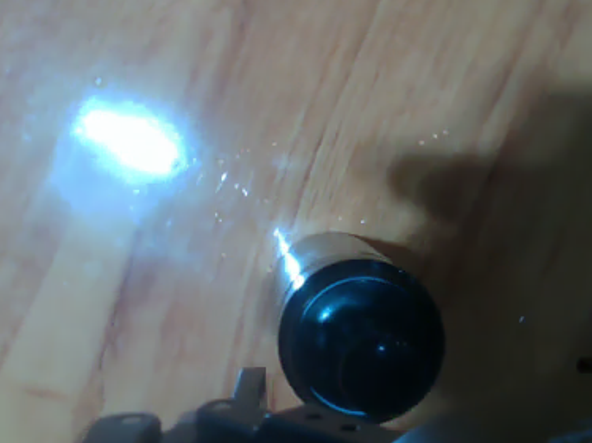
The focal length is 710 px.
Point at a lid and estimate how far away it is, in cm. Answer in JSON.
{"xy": [363, 337], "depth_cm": 23.6}
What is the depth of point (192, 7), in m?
0.371
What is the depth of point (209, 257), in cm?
37.9
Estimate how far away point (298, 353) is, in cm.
26.5
